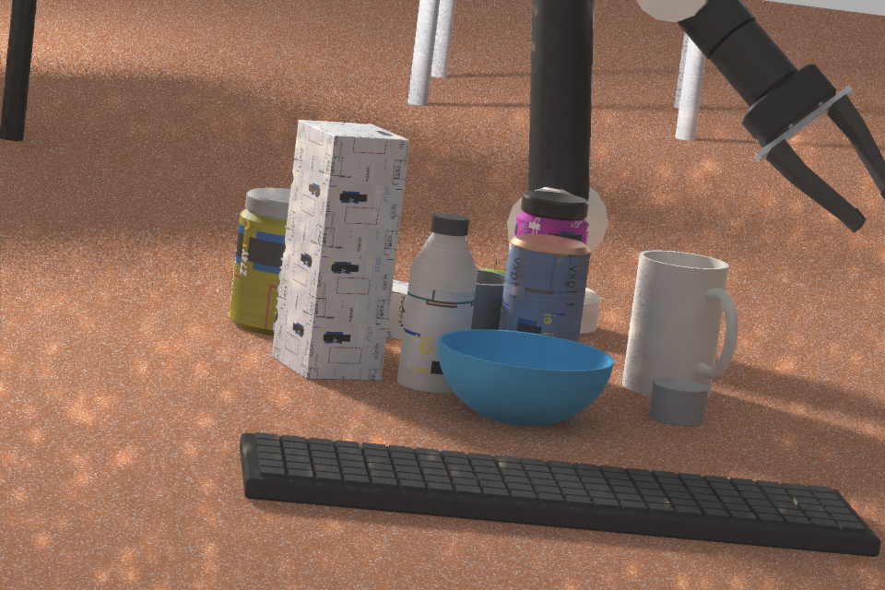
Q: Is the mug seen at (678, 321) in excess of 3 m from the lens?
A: no
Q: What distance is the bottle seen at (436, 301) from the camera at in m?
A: around 2.35 m
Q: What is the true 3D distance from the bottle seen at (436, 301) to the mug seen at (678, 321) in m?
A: around 0.22 m
